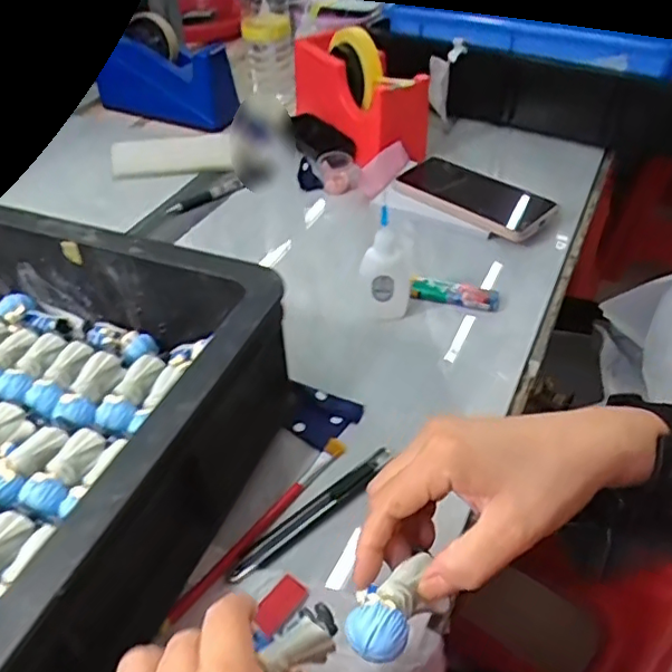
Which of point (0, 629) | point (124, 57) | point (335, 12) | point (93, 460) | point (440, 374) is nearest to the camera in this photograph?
point (0, 629)

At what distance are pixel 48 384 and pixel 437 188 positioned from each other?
39.5 centimetres

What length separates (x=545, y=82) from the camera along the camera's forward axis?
0.58 meters

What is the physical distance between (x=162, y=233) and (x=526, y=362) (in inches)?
14.70

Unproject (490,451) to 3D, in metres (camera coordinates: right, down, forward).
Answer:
(0.071, 0.053, 0.289)

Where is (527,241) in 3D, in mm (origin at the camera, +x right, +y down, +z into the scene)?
(158, -78, 519)

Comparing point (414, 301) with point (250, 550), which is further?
point (414, 301)

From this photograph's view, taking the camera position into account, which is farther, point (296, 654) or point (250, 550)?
point (250, 550)

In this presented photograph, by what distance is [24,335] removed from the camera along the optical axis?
17.61 inches

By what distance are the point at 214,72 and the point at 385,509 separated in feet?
2.10

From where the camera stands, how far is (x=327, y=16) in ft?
3.08

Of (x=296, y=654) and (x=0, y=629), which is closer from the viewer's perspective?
(x=0, y=629)

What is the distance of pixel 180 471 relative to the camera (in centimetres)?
32.5

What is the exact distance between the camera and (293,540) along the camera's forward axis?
1.243ft

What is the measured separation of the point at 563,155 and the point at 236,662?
0.51m

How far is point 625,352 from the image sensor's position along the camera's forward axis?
2.110 ft

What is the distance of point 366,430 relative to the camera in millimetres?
431

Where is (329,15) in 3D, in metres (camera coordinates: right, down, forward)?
(-0.009, -0.478, 0.935)

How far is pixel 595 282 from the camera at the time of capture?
1.00m

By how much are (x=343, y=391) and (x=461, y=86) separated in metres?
0.43

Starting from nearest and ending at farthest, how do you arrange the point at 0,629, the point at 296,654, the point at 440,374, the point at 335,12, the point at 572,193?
1. the point at 0,629
2. the point at 296,654
3. the point at 440,374
4. the point at 572,193
5. the point at 335,12

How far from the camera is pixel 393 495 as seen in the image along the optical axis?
0.963ft

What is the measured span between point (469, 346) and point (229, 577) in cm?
23.3
